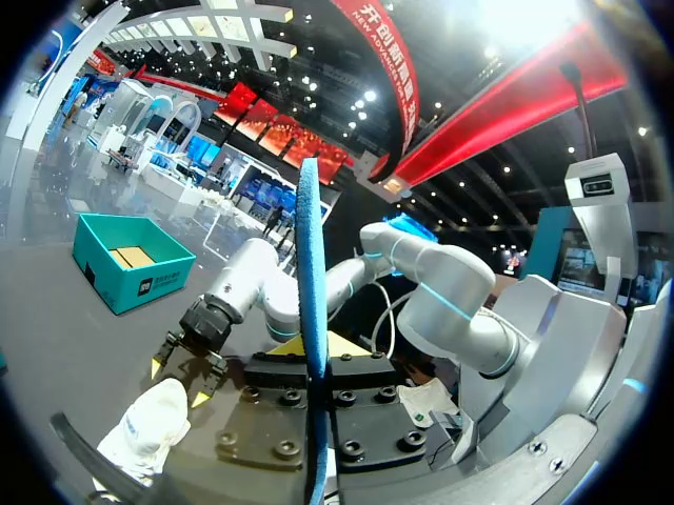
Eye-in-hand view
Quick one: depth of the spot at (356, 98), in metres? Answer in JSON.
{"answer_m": 4.780}
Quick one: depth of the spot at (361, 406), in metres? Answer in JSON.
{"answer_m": 0.065}
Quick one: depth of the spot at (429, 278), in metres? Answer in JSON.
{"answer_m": 0.346}
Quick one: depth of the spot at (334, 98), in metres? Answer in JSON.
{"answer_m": 5.224}
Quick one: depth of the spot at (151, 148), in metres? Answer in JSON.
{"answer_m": 3.515}
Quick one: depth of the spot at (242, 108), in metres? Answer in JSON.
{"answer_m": 5.852}
